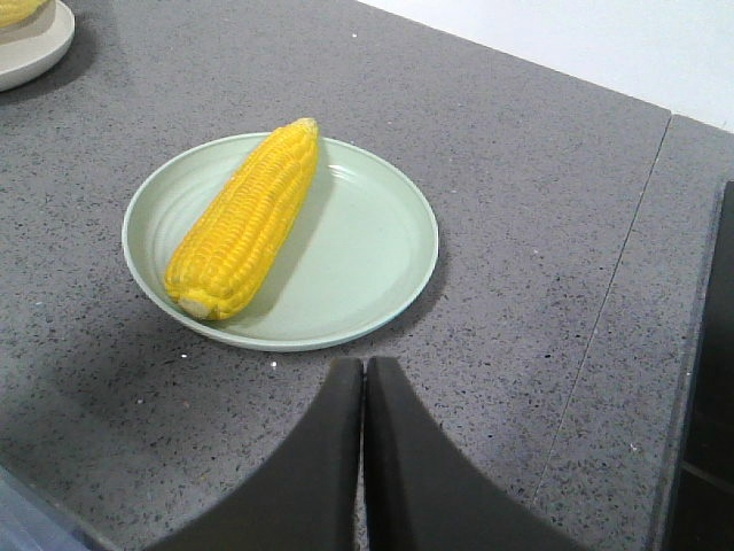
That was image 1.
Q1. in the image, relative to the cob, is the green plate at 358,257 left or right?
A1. right

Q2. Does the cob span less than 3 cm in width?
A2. no

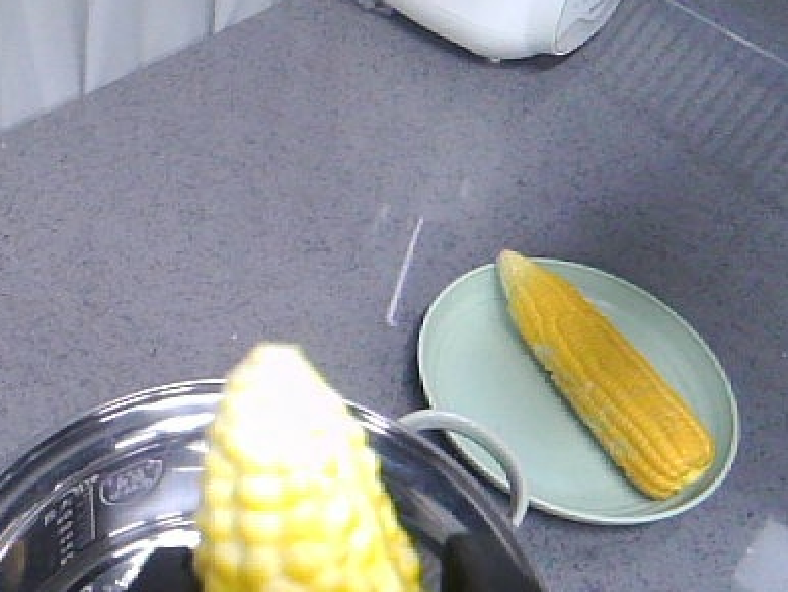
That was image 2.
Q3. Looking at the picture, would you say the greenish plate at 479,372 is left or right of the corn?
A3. left

